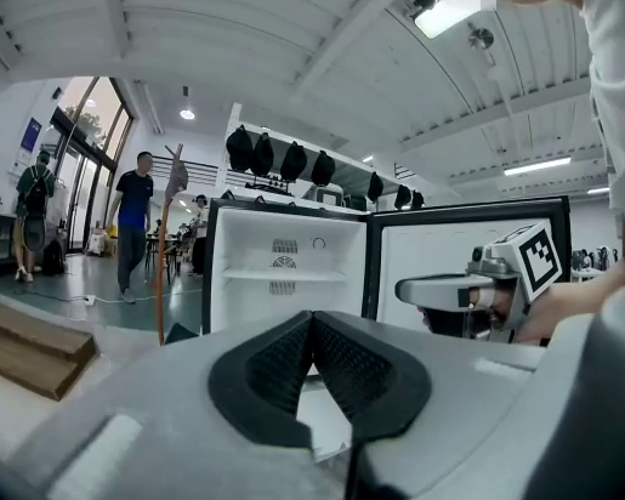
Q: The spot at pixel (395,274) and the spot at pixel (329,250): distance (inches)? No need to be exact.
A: 12in
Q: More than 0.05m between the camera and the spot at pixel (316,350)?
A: yes
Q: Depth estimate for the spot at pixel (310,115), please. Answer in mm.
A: 1920mm
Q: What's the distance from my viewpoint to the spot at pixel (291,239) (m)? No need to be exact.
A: 0.65m
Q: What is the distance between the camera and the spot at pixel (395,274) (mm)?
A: 404mm
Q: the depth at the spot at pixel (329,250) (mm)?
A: 678mm
